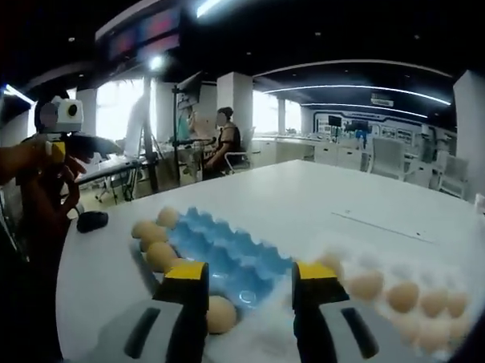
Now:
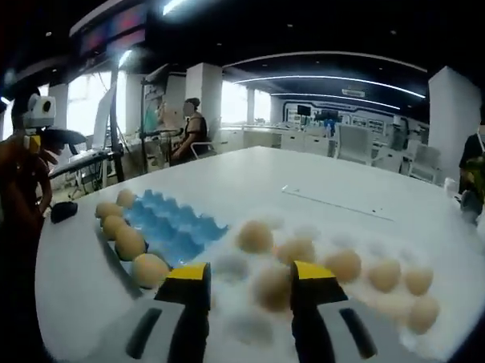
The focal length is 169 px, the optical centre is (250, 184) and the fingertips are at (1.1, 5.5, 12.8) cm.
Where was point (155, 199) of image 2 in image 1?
[191, 214]
